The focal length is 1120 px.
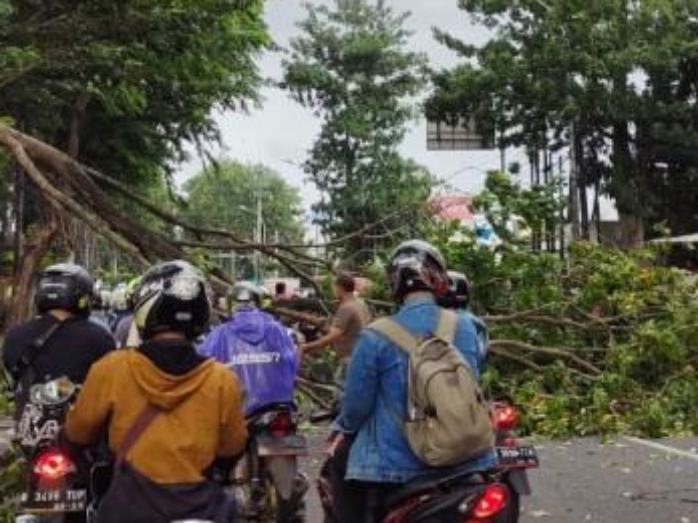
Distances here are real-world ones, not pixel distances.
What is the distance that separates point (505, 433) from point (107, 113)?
18.2 m

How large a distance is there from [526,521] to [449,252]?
586 cm

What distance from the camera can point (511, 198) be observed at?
13.7 meters

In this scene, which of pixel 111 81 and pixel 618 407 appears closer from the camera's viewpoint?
pixel 618 407

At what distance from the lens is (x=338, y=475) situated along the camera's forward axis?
5094 mm

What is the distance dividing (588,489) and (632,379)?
13.3ft

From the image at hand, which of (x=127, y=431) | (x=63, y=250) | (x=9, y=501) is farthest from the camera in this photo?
(x=63, y=250)

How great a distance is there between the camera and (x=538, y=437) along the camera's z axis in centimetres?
1116

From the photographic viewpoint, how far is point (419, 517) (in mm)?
4373

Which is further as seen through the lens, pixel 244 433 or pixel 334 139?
pixel 334 139

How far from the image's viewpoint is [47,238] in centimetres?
1314

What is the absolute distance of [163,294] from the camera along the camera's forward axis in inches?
146

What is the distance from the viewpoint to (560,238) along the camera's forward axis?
15.2 meters

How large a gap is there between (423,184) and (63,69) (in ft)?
84.5

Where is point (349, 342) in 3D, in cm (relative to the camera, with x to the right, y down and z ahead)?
(1, 64, 910)

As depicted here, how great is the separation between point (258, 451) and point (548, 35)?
22530mm

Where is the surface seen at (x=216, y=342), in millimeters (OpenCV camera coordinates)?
(-815, 494, 7063)

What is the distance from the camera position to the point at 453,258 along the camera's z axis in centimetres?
1288

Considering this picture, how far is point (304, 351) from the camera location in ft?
30.2

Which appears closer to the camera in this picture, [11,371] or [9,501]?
[11,371]

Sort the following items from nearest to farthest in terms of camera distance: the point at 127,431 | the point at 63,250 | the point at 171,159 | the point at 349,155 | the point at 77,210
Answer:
the point at 127,431, the point at 77,210, the point at 63,250, the point at 171,159, the point at 349,155

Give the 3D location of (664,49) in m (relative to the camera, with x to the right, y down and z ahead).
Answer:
(7.43, -4.98, 25.69)

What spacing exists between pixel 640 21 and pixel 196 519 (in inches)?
976
